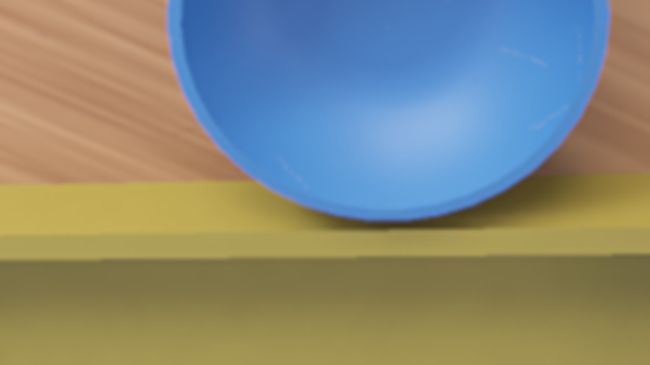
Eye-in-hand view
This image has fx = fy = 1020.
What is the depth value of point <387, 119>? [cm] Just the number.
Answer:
25.4
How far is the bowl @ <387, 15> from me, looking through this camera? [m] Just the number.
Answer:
0.244
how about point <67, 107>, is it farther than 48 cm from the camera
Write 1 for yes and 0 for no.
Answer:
0
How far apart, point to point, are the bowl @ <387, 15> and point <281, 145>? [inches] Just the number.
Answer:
1.6
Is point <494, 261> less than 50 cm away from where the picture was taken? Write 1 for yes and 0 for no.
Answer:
1
